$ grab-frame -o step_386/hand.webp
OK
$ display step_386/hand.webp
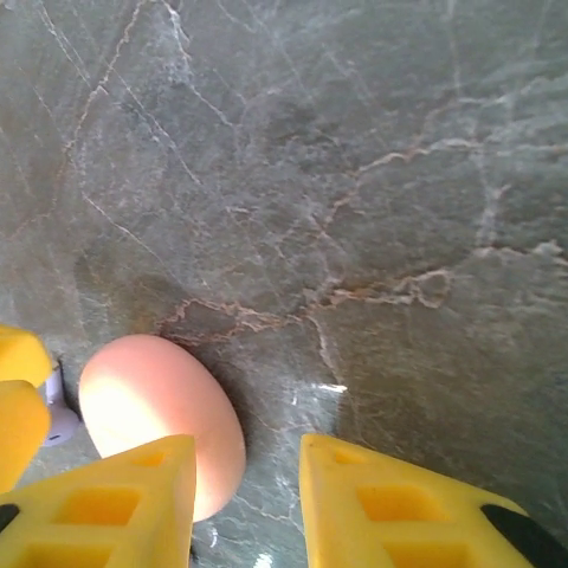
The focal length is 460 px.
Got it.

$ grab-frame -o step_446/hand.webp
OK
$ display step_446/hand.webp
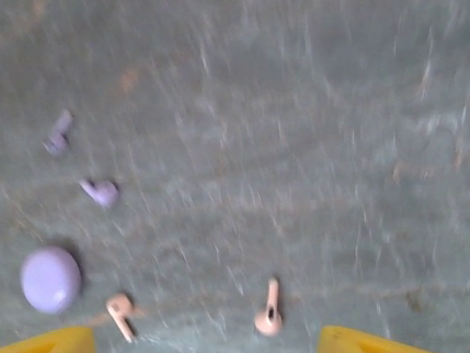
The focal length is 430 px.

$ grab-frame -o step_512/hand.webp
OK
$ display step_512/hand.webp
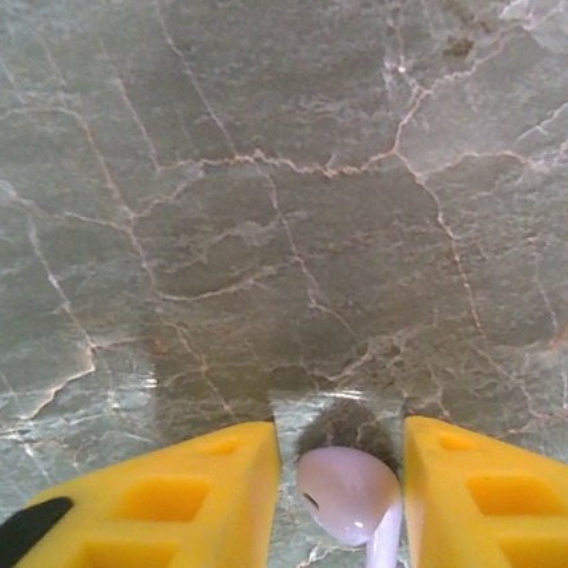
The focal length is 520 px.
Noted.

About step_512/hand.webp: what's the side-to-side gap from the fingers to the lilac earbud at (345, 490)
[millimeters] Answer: right 1 millimetre
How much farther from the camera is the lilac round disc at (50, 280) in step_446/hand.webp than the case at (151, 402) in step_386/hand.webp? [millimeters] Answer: 216 millimetres
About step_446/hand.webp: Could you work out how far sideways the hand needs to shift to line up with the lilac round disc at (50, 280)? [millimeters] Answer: left 114 millimetres
